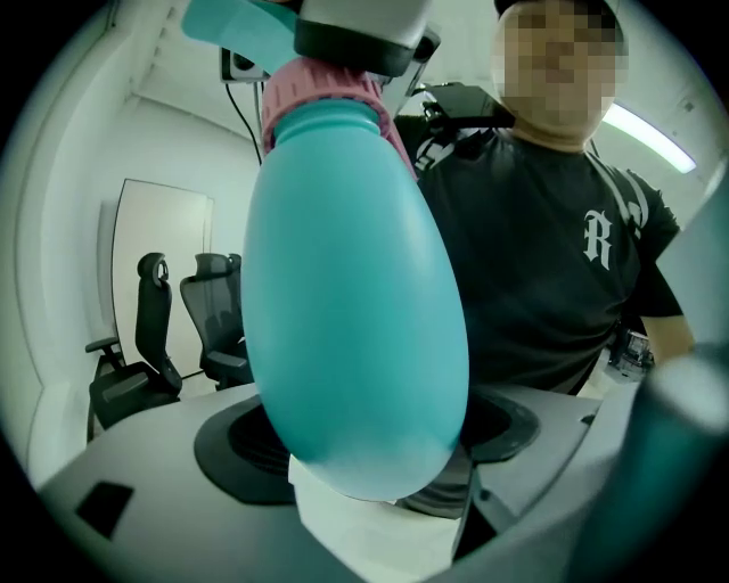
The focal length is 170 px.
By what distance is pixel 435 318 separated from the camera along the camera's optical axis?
5.8 cm

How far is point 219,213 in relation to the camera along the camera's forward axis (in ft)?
5.186

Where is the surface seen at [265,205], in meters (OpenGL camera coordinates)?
(-0.041, 0.034, -0.058)

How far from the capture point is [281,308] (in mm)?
51

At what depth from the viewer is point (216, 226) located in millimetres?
1577

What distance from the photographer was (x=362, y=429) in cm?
4.7

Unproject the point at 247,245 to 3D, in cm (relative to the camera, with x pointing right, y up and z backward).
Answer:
(-5.1, 2.0, -6.2)

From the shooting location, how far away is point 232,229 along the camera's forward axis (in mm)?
1787

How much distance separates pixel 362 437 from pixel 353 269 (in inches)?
2.16

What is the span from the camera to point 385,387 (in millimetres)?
49

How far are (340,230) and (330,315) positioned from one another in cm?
2.6

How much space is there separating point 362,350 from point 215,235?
96.98 inches

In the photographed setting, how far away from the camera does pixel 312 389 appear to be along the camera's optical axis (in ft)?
0.161

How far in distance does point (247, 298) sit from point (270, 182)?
5.0cm

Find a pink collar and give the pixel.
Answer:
(304, 84)
